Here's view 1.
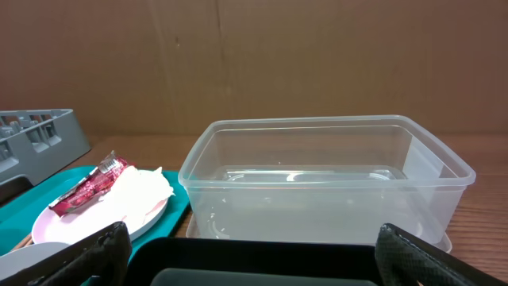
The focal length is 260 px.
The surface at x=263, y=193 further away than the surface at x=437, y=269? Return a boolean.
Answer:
true
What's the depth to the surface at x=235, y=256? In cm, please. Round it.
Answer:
28
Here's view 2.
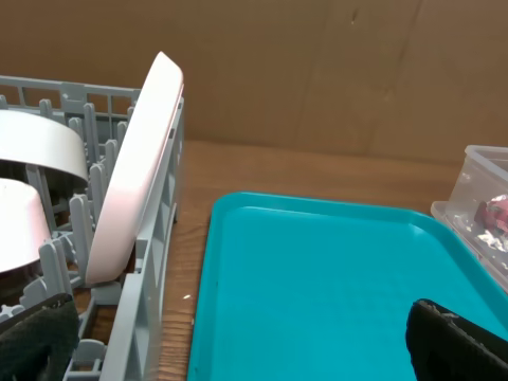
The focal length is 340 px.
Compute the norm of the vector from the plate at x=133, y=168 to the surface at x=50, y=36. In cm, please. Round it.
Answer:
44
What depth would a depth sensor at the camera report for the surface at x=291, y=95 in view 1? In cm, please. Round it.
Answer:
59
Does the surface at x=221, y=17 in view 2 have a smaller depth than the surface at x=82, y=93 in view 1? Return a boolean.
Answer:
true
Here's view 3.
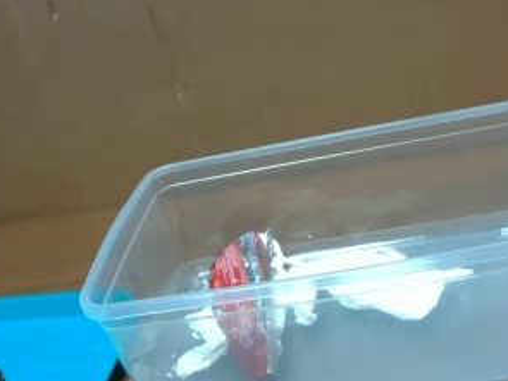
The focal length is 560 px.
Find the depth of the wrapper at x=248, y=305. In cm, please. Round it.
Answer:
27
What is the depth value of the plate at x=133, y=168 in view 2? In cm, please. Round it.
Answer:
19
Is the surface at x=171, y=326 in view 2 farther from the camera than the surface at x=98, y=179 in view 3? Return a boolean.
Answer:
false
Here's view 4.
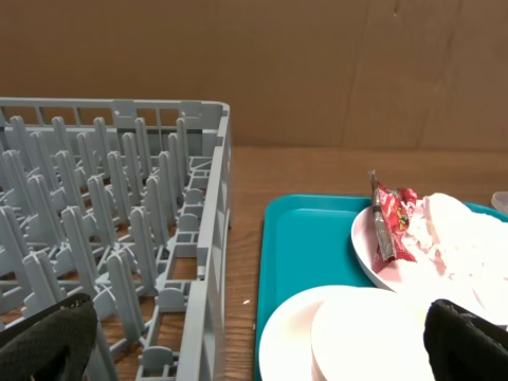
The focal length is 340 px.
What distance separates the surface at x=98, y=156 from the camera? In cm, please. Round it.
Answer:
49
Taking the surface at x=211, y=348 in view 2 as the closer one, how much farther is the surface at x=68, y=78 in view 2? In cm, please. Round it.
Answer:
27
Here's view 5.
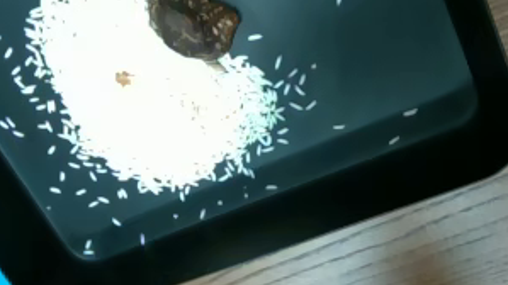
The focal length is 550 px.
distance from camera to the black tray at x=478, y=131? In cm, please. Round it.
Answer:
27
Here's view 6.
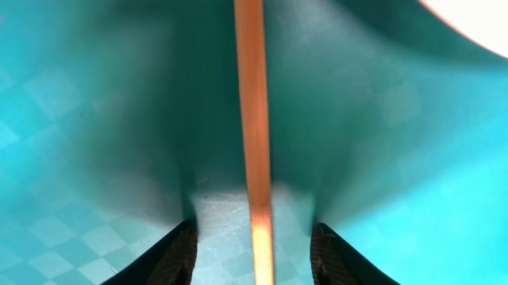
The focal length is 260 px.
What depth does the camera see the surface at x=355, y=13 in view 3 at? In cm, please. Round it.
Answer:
55
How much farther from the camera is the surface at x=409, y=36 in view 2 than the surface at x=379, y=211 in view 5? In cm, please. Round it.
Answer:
29
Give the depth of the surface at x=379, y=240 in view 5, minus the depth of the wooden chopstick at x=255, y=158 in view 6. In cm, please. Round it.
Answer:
23
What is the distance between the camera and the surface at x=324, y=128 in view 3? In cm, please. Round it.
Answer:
61
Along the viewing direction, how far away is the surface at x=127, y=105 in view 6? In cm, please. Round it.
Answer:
7
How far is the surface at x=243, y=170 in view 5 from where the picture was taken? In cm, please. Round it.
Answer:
30
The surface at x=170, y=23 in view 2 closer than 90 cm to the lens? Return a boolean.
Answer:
true
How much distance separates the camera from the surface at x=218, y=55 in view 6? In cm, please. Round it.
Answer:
7
